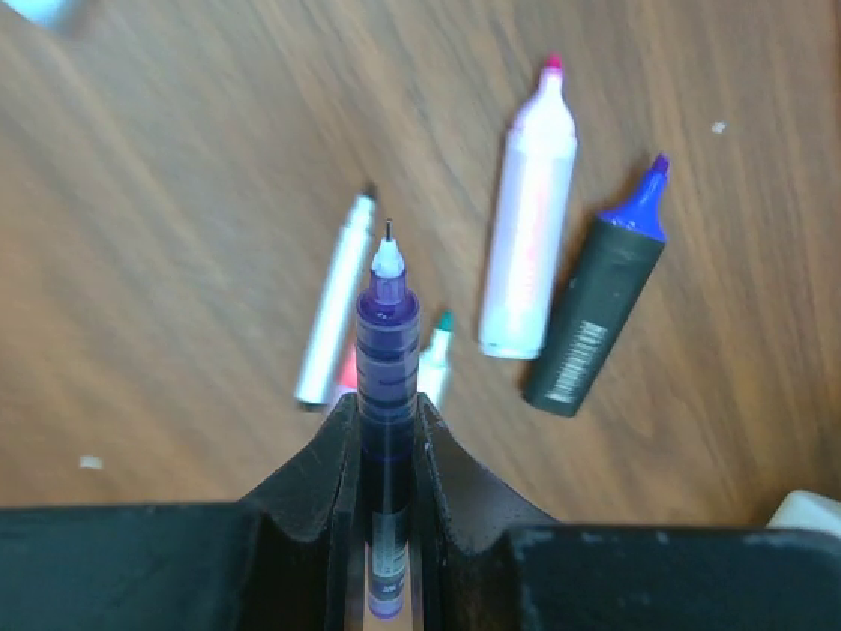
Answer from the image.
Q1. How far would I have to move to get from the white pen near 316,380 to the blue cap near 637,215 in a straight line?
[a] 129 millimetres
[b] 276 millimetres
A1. [a] 129 millimetres

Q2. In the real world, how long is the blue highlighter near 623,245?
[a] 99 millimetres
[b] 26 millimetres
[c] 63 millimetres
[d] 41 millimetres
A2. [a] 99 millimetres

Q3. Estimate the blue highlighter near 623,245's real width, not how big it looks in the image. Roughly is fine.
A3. 24 millimetres

